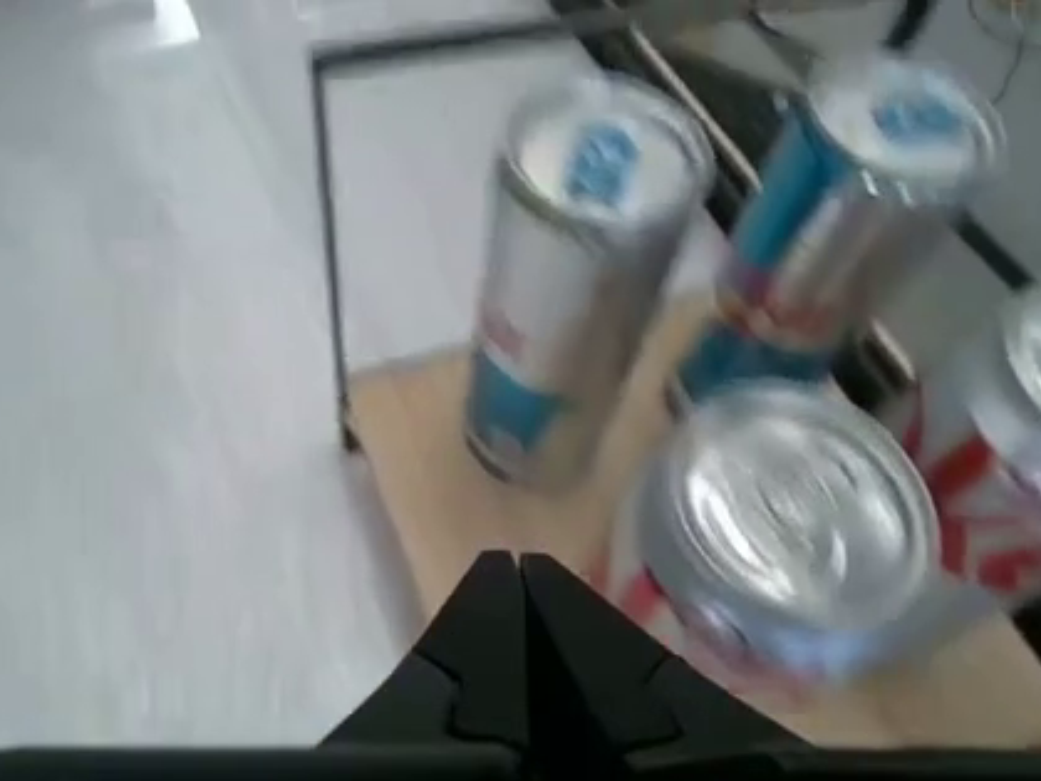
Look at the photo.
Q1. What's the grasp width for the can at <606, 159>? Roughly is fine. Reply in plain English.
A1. My estimate is 49 millimeters.

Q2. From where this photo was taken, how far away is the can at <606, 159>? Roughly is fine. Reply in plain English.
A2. Approximately 194 millimeters.

